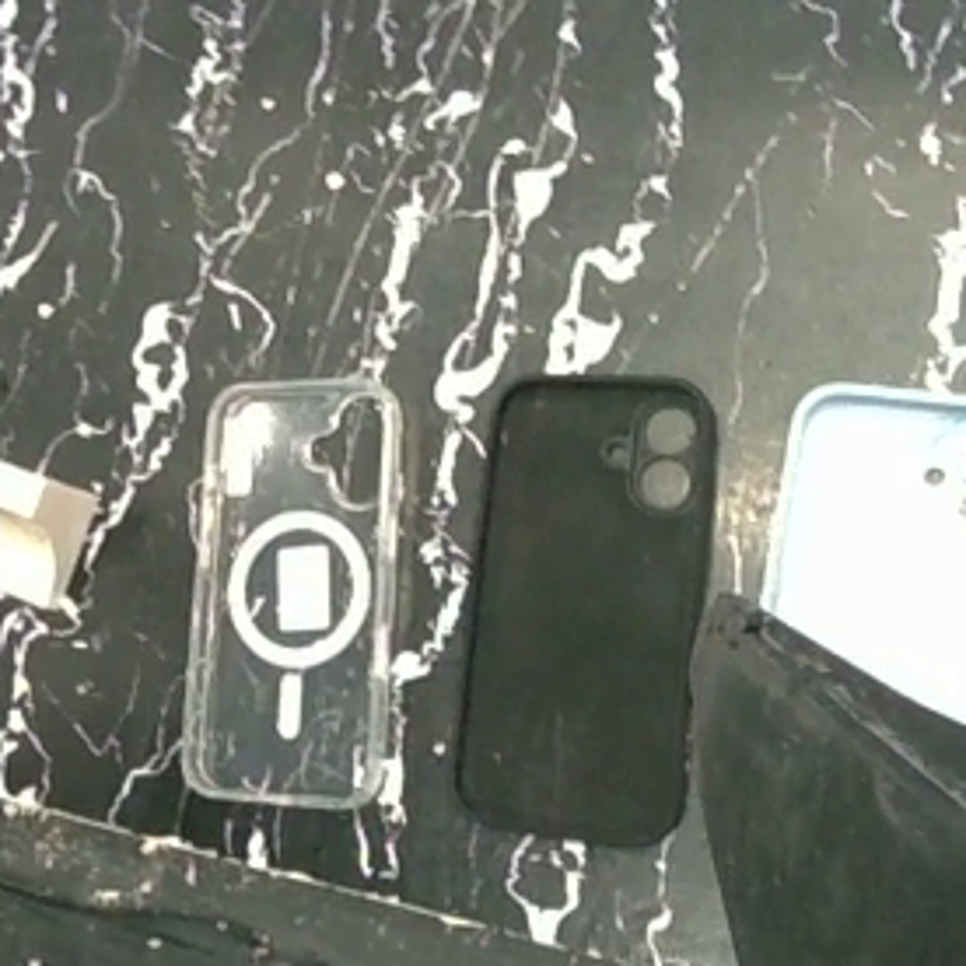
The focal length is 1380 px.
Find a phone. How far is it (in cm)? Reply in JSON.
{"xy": [593, 568], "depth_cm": 45.5}
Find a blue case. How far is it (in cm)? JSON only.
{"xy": [911, 509], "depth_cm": 42.2}
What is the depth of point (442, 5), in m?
0.529
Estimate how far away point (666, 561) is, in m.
0.446
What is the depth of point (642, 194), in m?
0.479
